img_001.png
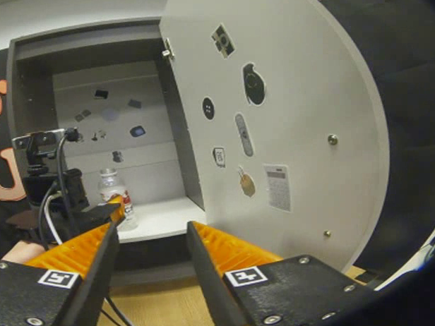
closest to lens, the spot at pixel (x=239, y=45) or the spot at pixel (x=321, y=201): The spot at pixel (x=321, y=201).
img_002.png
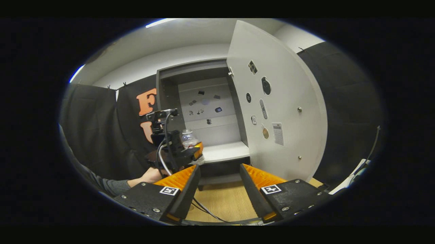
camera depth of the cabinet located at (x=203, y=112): 782 millimetres.
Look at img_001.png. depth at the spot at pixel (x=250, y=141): 281 millimetres.
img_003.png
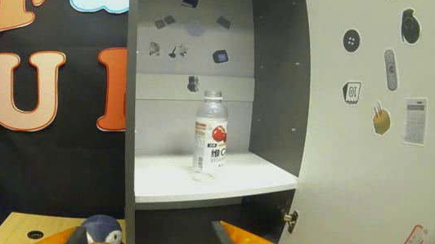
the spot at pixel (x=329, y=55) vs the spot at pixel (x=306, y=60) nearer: The spot at pixel (x=329, y=55).
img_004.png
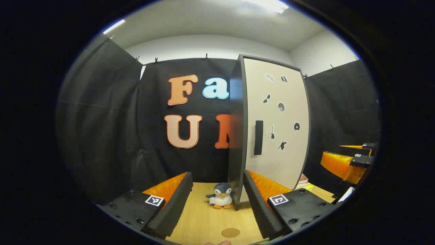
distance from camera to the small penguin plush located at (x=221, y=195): 476 millimetres.
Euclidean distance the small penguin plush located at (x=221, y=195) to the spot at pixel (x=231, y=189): 71 millimetres.
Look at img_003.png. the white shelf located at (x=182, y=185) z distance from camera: 485 millimetres.
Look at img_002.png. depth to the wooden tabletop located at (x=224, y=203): 441 millimetres.
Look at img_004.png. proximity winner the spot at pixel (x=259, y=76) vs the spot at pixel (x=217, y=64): The spot at pixel (x=259, y=76).
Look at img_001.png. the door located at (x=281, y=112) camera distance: 211 millimetres.
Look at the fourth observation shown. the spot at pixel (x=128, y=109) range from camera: 710 millimetres.
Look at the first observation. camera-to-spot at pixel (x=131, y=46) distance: 495 millimetres.
